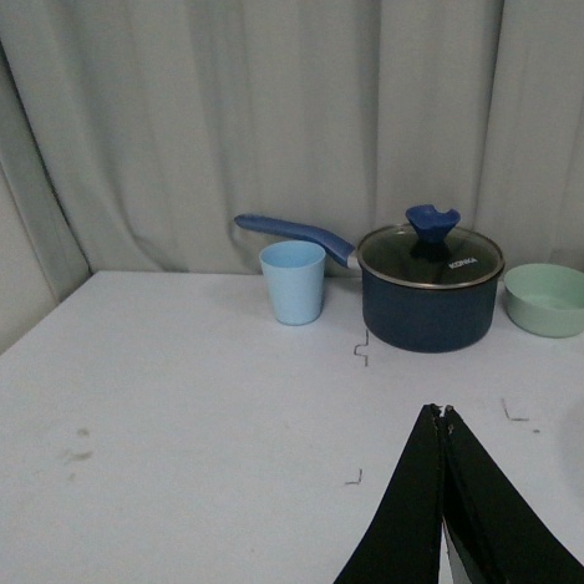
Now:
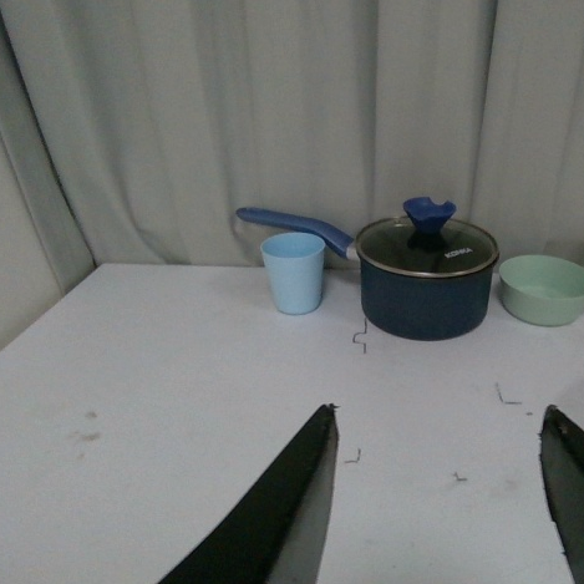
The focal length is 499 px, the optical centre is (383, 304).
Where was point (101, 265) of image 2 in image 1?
[96, 273]
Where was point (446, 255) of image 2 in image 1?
[450, 266]
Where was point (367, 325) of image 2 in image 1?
[369, 336]
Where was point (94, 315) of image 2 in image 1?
[88, 325]
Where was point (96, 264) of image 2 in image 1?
[91, 271]
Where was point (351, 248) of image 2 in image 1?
[352, 257]
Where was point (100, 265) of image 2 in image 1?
[95, 273]
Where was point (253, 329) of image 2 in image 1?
[251, 340]
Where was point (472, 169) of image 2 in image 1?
[477, 176]
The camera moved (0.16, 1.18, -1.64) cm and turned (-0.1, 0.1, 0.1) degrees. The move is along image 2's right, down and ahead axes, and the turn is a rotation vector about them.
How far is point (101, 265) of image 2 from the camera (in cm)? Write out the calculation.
Same point in image 1: (96, 273)
Lens distortion: small
Corrected for the turn = (96, 273) rotated by (0.1, -0.1, -0.1) degrees = (95, 273)
Parallax in y = 273 − 265 = 8 px, too small to triangulate
Depth by eye ≈ 72.6 cm
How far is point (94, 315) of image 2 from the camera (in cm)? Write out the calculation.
Same point in image 1: (88, 325)
Lens distortion: small
Corrected for the turn = (88, 325) rotated by (0.1, -0.1, -0.1) degrees = (87, 325)
Parallax in y = 325 − 315 = 10 px
Pixels from centre = 325 − 304 = 21 px
Depth = (focal length × move down − pixels from centre × move ahead) / parallax = (499 × 1.18 − 21 × (-1.64)) / 10 = (588.82 − (-34.44)) / 10 = 623.26 / 10 = 62.3 cm
